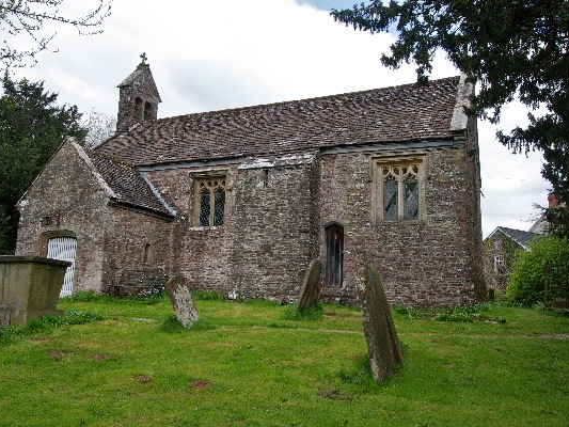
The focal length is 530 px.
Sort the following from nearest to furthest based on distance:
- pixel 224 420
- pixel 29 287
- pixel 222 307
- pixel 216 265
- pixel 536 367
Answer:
pixel 224 420, pixel 536 367, pixel 29 287, pixel 222 307, pixel 216 265

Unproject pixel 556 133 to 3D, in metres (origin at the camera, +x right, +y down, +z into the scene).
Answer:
(5.15, -1.50, 9.99)

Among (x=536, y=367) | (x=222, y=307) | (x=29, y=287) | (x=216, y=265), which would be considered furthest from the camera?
(x=216, y=265)

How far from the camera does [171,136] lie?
22.9 m

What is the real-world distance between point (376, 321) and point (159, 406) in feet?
9.98

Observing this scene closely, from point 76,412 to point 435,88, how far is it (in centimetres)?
1755

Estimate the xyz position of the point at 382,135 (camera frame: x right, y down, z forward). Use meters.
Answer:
(3.26, -2.60, 17.47)

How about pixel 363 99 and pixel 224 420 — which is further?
pixel 363 99

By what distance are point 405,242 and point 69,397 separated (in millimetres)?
12256

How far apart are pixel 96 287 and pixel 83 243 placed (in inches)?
63.4

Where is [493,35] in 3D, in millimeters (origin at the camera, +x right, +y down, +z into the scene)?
(3062, -2602, 7724)

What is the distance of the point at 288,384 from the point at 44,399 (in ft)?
9.48

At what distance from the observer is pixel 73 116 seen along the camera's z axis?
3649cm

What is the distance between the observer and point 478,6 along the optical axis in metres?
7.63

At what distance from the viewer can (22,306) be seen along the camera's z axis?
32.2 ft

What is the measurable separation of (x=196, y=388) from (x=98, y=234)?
11.9m

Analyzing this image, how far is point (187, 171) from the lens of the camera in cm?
2029

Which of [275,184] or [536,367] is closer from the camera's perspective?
[536,367]

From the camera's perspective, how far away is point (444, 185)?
53.6ft

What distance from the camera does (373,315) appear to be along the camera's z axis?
7.18m

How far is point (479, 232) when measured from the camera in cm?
2049

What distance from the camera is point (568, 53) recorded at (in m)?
7.84

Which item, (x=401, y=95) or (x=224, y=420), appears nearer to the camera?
(x=224, y=420)
